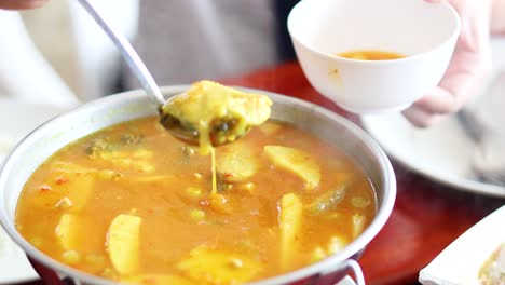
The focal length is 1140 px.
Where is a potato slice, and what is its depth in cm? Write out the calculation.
Pixel: (289, 227)
Edge pixels: (286, 268), (291, 193)
Size in the image = √((291 - 286)² + (268 - 193)²) = 75 px
Actual size ≈ 4.5 cm
Depth = focal length × actual size / size in the image = 1140 × 4.5 / 75 = 68.4 cm
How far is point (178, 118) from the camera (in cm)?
69.8
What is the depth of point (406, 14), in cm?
86.9
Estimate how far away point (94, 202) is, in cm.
70.7
